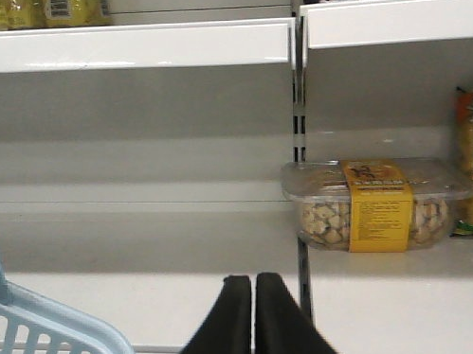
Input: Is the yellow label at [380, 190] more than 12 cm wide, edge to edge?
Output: No
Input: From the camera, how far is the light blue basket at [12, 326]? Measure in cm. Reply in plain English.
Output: It's roughly 34.0 cm from the lens.
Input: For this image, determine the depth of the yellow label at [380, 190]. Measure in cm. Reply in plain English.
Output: It's about 58.5 cm away.
